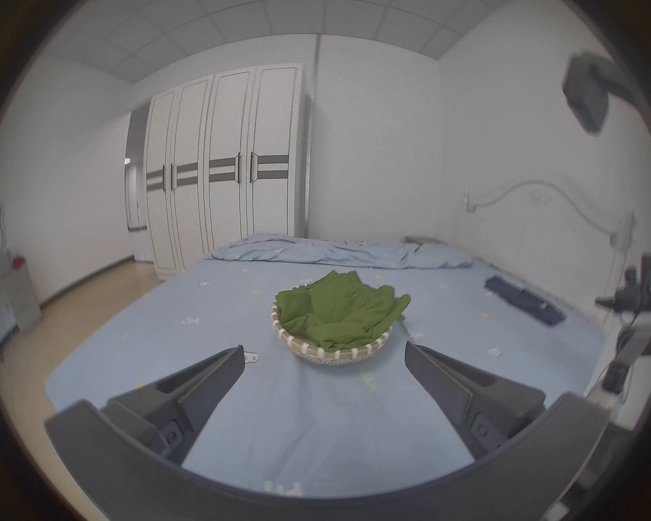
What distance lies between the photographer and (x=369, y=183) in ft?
5.757

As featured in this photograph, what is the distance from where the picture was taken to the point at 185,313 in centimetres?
42.7

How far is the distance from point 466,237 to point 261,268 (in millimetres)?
1693

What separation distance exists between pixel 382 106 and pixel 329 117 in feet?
2.021

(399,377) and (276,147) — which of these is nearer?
(399,377)

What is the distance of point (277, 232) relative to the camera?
4.580ft

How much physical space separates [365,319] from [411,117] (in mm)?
2260

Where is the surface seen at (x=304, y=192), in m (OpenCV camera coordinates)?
(-0.212, -0.711, 1.767)

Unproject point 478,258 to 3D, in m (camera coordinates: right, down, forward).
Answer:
(1.252, -0.022, 1.158)

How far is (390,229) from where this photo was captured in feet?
6.259

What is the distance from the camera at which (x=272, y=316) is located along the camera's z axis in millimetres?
343

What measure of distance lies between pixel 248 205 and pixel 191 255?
0.770 meters

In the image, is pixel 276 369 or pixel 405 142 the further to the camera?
pixel 405 142

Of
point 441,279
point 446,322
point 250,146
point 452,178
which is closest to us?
point 446,322

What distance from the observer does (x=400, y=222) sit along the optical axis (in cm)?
188.4

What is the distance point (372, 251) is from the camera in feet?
3.210

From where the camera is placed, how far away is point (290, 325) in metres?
0.341

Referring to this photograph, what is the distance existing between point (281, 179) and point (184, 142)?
991 millimetres

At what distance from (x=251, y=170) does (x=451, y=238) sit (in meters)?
1.997

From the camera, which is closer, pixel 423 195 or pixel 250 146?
pixel 250 146

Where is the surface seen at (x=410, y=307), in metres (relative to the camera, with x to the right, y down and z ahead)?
(0.282, 0.152, 0.536)

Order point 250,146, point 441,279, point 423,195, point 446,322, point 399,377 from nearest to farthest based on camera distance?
point 399,377 → point 446,322 → point 441,279 → point 250,146 → point 423,195

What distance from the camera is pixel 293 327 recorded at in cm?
34.0
